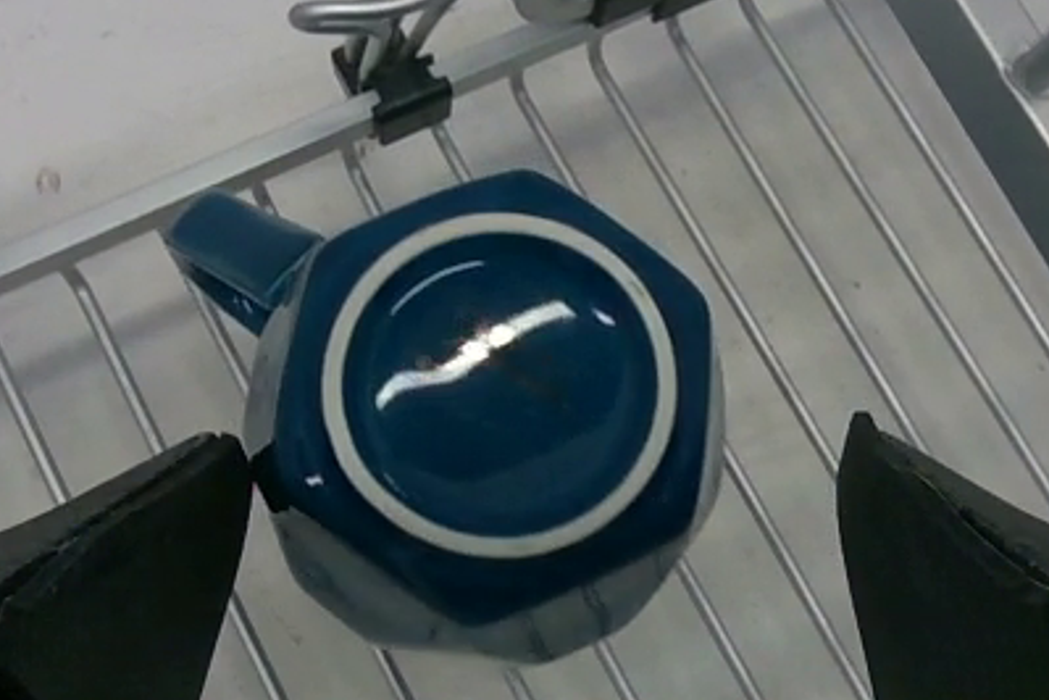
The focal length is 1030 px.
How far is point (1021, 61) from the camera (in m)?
0.098
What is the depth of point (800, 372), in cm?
30.6
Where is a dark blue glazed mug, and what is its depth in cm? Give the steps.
Location: (482, 427)
Edge pixels: (436, 196), (467, 647)
Span in the image = sqrt((467 - 436)**2 + (647 - 196)**2) = 452 px
Real span ~ 6.2 cm
Distance from the camera = focal length * real span / span in the image = 1030 * 6.2 / 452 = 14.1 cm
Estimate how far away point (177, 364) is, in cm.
28.2
